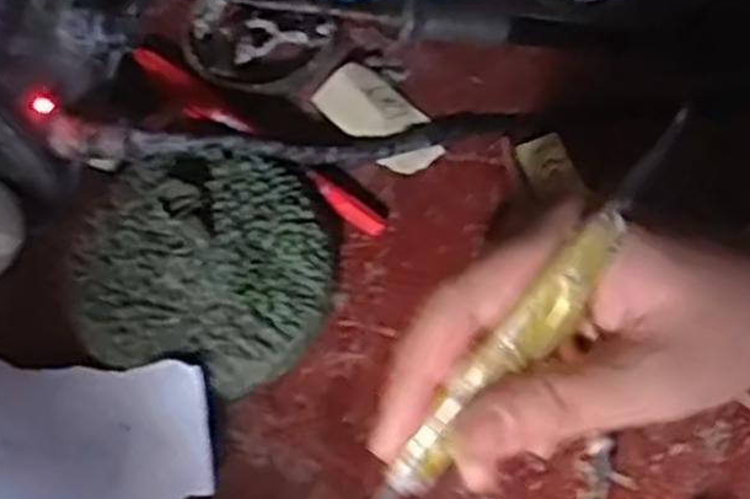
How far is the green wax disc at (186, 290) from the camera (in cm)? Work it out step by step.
Edge pixels: (66, 275), (339, 275)
Real span parallel to the image plane: about 10.9 cm
Span in pixels = 339 - 66 = 273 px
Focal length: about 960 px
Depth = focal length * real span / span in pixels = 960 * 10.9 / 273 = 38.3 cm
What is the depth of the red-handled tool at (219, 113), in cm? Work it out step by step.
Edge pixels: (132, 54), (384, 231)
Real span parallel to the image plane: about 13.5 cm
Span in pixels = sqrt((384 - 132)^2 + (231 - 54)^2) = 308 px
Depth = focal length * real span / span in pixels = 960 * 13.5 / 308 = 42.1 cm
